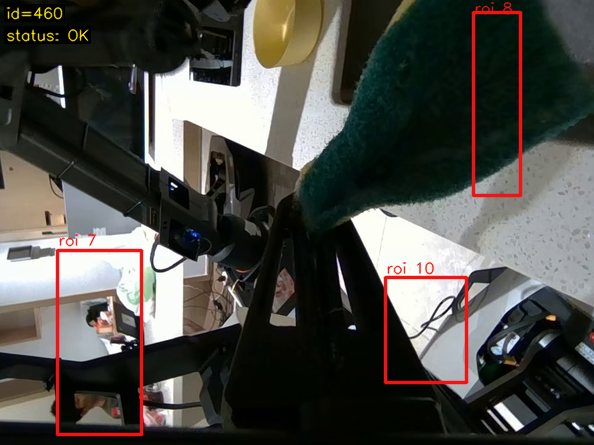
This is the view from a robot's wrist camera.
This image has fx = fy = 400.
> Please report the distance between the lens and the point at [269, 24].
58.8 centimetres
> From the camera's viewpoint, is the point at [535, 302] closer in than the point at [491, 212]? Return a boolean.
False
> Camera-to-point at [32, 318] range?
455.8 centimetres
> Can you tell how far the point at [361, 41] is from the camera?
49.6 centimetres
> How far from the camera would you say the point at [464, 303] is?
110.4 centimetres
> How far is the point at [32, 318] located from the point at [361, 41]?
537.1 centimetres
